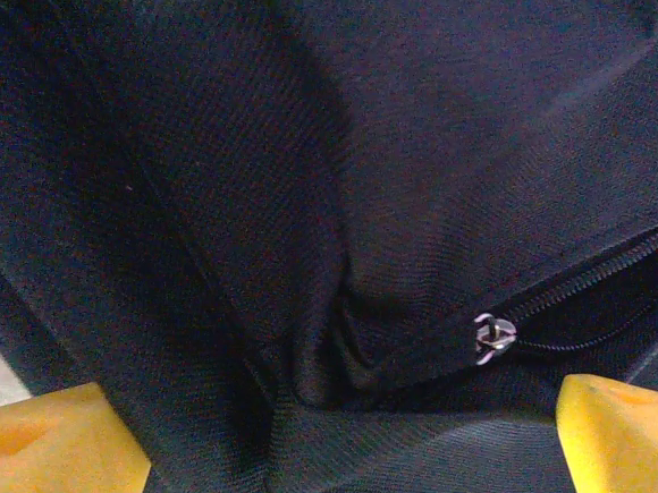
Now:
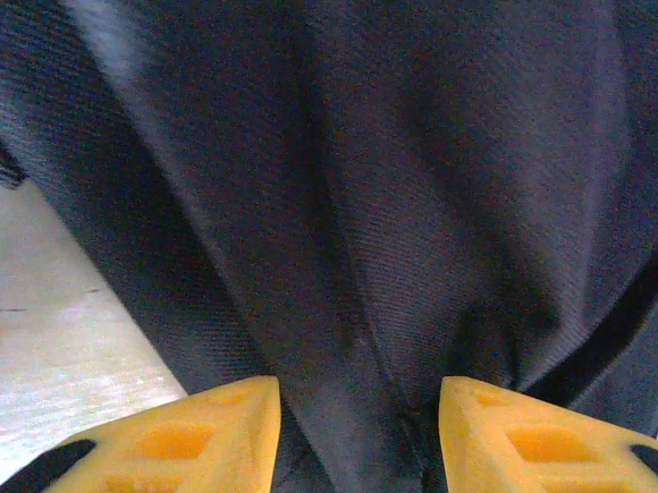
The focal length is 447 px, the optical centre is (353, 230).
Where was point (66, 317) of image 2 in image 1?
out of view
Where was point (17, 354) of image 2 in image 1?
out of view
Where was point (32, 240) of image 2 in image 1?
out of view
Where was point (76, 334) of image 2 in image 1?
out of view
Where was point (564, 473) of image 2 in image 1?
on the gripper
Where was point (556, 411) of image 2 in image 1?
on the gripper
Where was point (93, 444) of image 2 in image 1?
on the gripper
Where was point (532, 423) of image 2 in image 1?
on the gripper
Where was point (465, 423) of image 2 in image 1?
on the gripper
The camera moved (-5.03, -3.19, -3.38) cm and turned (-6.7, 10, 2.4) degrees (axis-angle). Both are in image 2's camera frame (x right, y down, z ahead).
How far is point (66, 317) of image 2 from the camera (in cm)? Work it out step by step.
Match in image 1: out of view, so can't triangulate
Depth ~ 10.8 cm
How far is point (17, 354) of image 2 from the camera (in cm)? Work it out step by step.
Match in image 1: out of view, so can't triangulate
Depth ~ 10.1 cm
